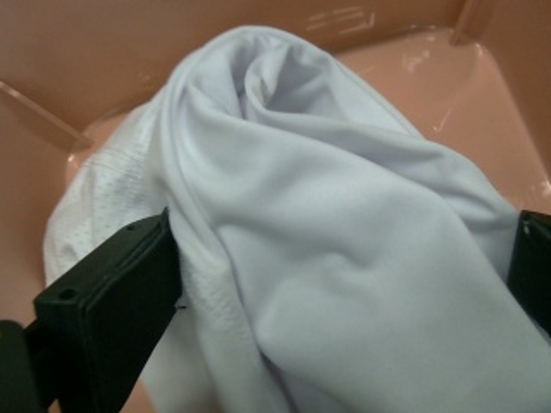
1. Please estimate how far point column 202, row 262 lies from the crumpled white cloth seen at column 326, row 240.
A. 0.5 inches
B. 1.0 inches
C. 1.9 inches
B.
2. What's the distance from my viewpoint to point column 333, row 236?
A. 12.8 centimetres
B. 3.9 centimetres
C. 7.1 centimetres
C.
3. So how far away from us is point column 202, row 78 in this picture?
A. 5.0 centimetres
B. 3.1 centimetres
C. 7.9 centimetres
C.
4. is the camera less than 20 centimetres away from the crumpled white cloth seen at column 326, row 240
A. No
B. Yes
B.
